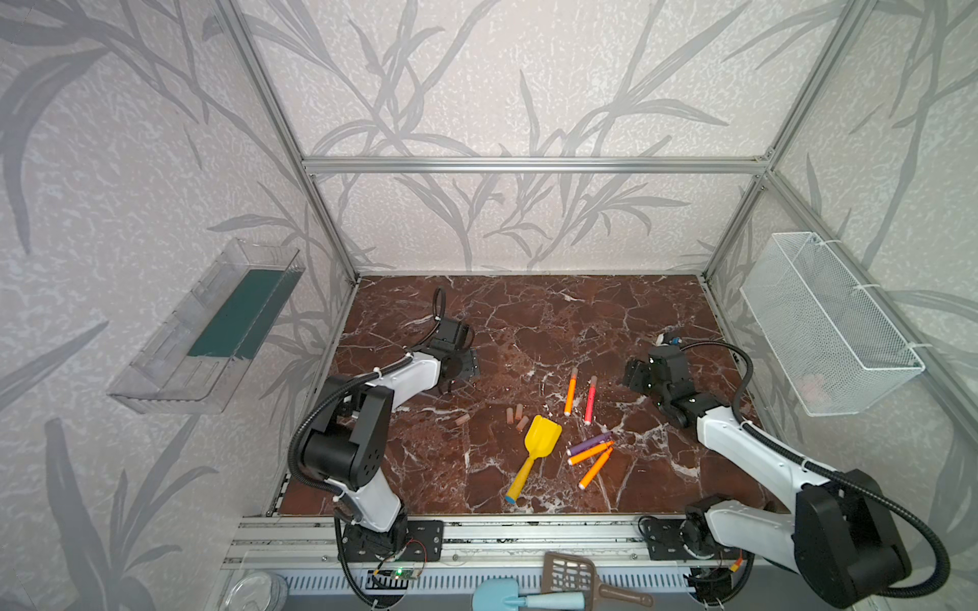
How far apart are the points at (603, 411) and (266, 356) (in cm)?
81.1
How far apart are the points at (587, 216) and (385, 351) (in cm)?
70.5
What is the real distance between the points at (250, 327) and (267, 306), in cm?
5.1
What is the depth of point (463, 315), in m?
1.13
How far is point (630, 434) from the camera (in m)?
0.90
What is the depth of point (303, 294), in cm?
102.0
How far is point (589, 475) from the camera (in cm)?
82.8
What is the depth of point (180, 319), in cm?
63.7
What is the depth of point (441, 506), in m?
0.80
